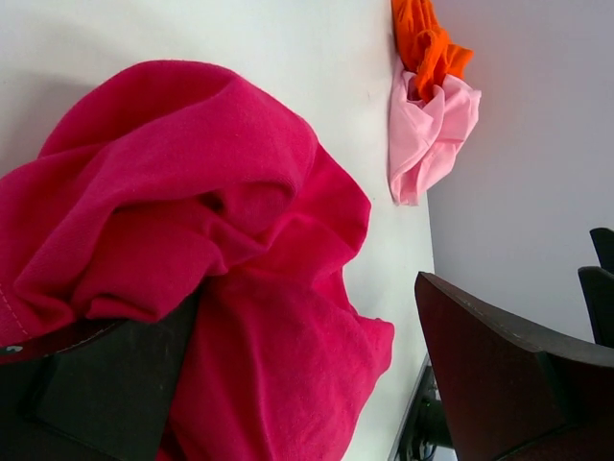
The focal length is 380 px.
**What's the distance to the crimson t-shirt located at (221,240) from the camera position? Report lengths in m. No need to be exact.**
The image puts the crimson t-shirt located at (221,240) at a depth of 0.11 metres.

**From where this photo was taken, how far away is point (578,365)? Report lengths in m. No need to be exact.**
The depth at point (578,365) is 0.06 metres.

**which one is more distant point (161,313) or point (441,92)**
Of point (161,313) and point (441,92), the one with the larger depth is point (441,92).

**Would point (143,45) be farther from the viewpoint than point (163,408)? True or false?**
True.

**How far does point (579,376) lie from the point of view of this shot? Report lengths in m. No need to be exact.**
In camera coordinates, point (579,376) has a depth of 0.06 metres.

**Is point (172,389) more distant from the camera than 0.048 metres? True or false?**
True.

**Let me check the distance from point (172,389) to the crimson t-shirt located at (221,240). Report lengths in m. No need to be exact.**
The segment joining point (172,389) and the crimson t-shirt located at (221,240) has a length of 0.05 metres.

